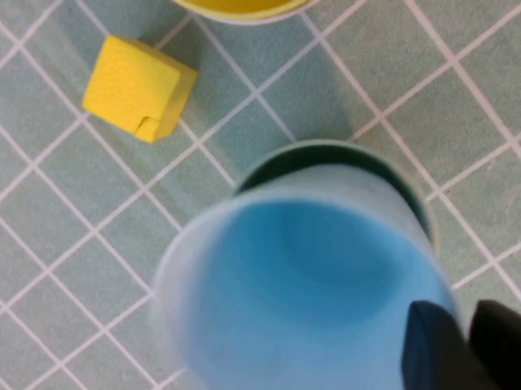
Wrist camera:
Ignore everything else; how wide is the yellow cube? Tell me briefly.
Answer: Something like 5.1 cm.
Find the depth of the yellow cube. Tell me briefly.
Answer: That's 25.4 cm.
